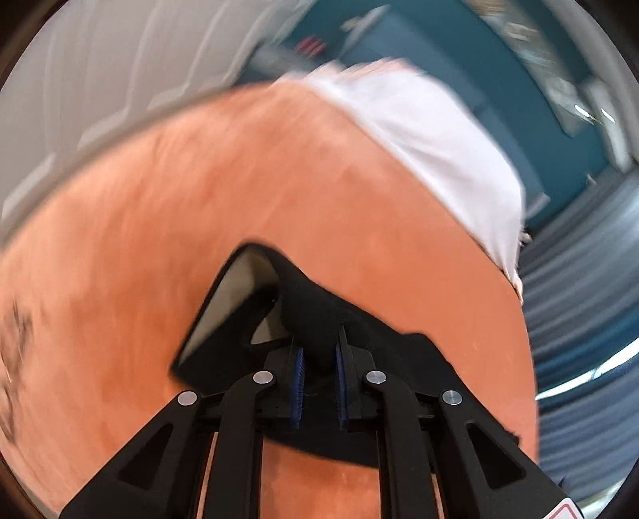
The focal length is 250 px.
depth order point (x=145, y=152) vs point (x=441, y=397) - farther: point (x=145, y=152)
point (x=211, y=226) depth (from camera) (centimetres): 28.0
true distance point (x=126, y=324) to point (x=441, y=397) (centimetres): 24.5
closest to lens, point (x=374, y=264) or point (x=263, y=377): point (x=263, y=377)
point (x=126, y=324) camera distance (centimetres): 17.4
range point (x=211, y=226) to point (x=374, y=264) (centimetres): 28.1
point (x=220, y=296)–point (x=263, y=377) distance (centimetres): 15.6
